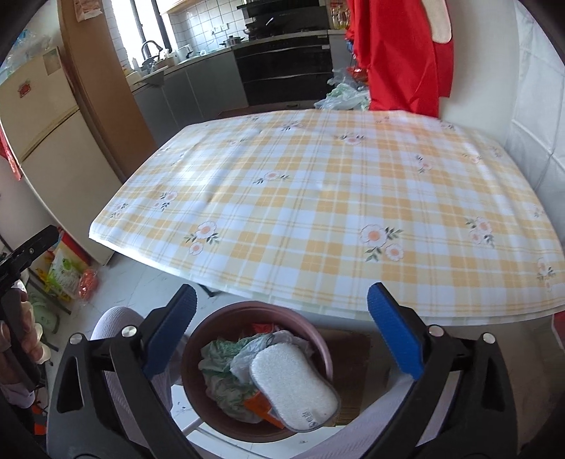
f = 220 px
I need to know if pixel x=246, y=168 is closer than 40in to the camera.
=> Yes.
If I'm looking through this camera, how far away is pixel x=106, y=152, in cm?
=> 92.0cm.
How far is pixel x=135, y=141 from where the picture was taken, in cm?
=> 107.1cm.
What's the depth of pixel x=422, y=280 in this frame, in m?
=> 0.229m.
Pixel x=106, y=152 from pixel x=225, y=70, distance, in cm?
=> 145.1cm.
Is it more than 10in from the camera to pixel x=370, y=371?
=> Yes.
